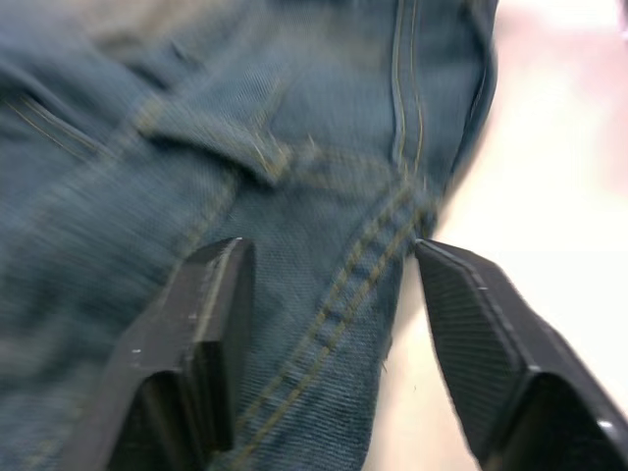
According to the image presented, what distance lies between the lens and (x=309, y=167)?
121 millimetres

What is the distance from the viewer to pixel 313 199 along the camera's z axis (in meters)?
0.118

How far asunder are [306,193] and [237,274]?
5.1 centimetres

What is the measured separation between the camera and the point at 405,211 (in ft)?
0.378

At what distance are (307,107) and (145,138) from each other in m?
0.060

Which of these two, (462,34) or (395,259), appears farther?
(462,34)

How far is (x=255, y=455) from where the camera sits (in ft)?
0.287

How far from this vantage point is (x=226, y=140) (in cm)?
11.5

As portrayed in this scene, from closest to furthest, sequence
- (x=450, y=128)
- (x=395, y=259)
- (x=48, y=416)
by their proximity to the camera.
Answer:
(x=48, y=416), (x=395, y=259), (x=450, y=128)

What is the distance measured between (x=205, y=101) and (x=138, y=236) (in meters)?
0.053

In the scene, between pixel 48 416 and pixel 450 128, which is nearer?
pixel 48 416

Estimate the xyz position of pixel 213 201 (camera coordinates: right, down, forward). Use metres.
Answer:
(-0.027, -0.009, 0.111)

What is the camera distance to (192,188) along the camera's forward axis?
114 mm

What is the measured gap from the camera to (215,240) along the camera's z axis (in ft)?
0.347

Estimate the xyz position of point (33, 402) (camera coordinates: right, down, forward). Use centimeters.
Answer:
(-6.0, 3.7, 8.4)

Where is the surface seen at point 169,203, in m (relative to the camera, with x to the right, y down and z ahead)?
(-0.040, -0.009, 0.111)

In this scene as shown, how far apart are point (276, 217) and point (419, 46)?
0.361 ft

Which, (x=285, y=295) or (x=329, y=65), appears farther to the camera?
(x=329, y=65)

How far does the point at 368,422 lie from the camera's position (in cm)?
9.4

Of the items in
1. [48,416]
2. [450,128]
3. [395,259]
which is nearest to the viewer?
[48,416]

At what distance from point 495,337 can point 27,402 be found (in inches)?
3.82

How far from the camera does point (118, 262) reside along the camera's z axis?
3.81 inches
